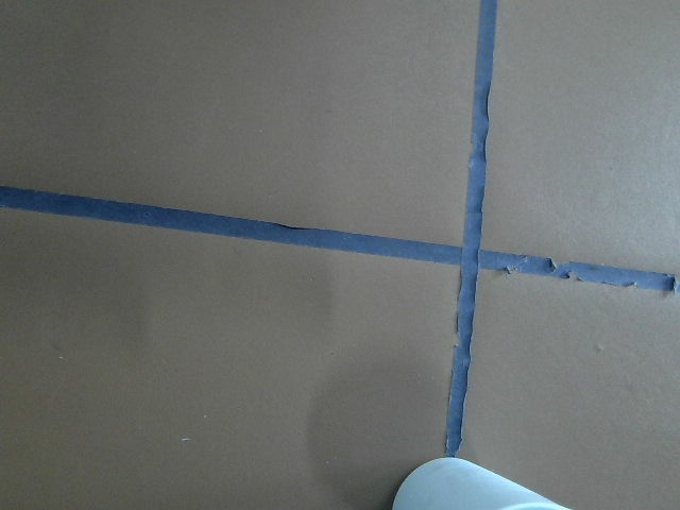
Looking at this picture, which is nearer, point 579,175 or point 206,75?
point 206,75

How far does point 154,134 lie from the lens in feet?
0.80

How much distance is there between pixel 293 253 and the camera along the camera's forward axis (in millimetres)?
251

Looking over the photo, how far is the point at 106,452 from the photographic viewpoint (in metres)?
0.23

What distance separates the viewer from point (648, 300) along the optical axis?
0.28m

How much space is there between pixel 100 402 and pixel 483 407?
0.630 feet

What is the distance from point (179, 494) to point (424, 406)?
0.13 metres

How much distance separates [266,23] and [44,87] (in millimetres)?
112

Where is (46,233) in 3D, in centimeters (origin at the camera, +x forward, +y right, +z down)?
(23.3, -13.9, -1.2)

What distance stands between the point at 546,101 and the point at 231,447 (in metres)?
0.25

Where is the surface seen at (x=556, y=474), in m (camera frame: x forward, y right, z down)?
(0.267, 0.117, 0.117)

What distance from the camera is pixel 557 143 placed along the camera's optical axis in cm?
27.8

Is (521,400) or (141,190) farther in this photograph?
(521,400)

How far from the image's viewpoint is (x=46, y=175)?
23.4cm

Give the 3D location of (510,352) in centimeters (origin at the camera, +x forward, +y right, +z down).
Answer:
(26.7, 9.2, 5.1)

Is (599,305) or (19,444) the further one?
(599,305)

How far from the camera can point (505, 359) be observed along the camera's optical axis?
0.873ft

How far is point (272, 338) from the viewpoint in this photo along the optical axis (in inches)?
9.72

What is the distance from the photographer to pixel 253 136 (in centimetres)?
25.1

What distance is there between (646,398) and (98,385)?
292 mm

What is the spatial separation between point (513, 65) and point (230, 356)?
22.0 centimetres
